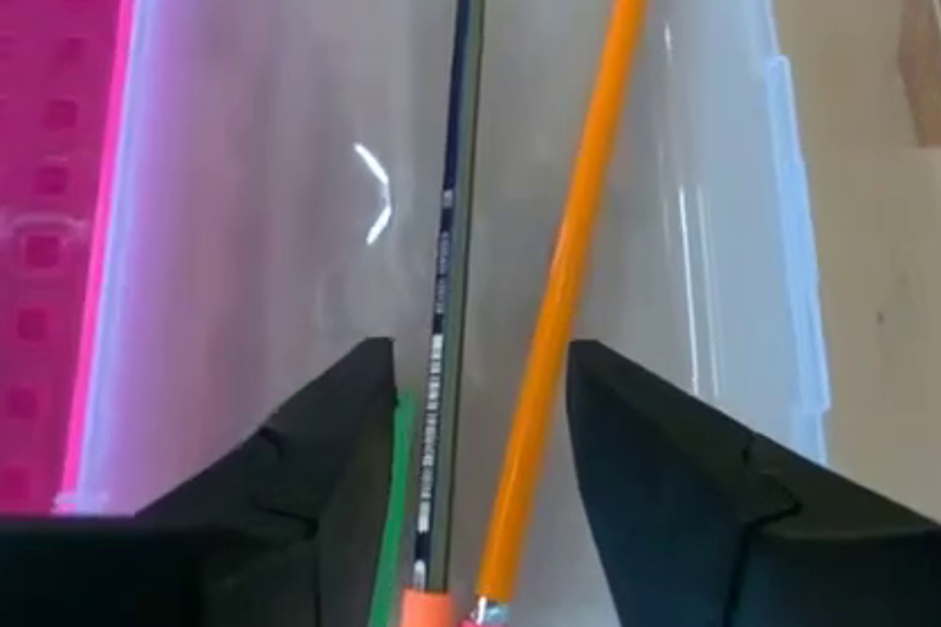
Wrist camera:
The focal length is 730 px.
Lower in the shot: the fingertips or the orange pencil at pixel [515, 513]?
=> The orange pencil at pixel [515, 513].
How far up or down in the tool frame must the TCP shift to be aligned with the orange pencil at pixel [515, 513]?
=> 50 mm down.
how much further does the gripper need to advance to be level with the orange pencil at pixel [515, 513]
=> ~30 mm.
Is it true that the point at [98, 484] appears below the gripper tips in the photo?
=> Yes.
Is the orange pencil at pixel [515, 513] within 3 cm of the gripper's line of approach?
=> No.
